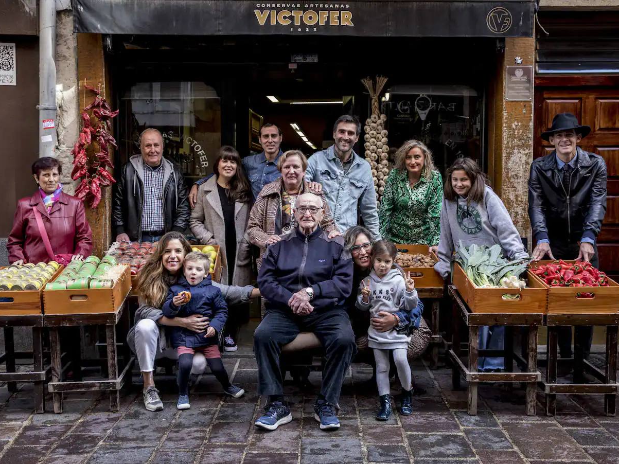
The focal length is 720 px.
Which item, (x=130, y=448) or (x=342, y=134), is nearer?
(x=130, y=448)

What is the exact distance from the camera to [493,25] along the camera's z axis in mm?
6991

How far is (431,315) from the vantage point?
6774 millimetres

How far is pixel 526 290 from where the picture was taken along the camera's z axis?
5.44 m

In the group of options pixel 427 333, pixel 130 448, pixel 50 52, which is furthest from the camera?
pixel 50 52

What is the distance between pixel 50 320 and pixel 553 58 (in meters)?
5.81

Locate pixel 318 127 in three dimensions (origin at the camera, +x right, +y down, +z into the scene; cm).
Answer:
(11, -125, 854)

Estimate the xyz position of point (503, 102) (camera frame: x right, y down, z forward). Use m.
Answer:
(2.05, -1.37, 7.62)

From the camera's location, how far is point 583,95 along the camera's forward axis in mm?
7855

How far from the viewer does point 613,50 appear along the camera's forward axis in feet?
25.7

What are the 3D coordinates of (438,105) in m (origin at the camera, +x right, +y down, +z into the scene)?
(1.48, -1.45, 8.25)

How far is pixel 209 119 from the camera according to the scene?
8.27 meters

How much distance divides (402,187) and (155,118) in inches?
121

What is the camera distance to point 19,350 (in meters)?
7.32

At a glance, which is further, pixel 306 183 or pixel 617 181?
pixel 617 181

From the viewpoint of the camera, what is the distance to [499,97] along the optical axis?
25.4 ft

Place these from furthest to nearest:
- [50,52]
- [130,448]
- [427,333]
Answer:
[50,52] > [427,333] > [130,448]

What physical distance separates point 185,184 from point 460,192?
3113 millimetres

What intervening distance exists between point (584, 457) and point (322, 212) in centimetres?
277

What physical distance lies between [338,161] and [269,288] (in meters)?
1.79

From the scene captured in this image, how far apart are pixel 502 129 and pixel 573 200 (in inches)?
55.3

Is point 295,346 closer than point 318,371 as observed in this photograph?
Yes

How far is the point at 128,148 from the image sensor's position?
8.17 m
